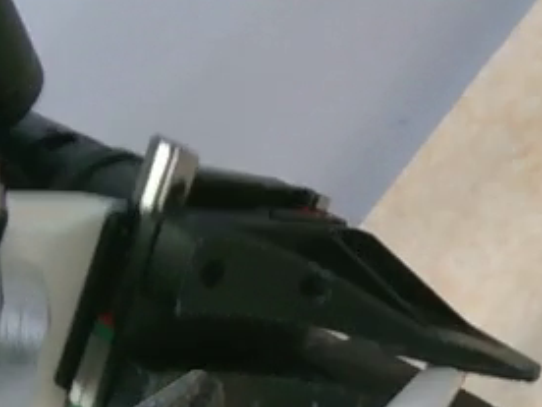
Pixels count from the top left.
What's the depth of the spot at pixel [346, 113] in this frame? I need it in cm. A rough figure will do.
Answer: That's 77 centimeters.
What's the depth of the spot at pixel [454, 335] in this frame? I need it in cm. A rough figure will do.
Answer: That's 25 centimeters.
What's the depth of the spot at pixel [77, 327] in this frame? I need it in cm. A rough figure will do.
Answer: That's 22 centimeters.
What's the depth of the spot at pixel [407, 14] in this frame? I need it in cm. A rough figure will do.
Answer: That's 73 centimeters.
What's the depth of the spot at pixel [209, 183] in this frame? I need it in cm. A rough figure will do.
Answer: That's 24 centimeters.
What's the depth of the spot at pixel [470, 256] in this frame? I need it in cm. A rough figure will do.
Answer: That's 63 centimeters.
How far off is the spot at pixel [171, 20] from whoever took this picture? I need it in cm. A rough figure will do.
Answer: Estimated at 70 centimeters.
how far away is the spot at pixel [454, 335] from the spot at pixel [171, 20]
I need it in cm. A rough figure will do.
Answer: ~49 centimeters
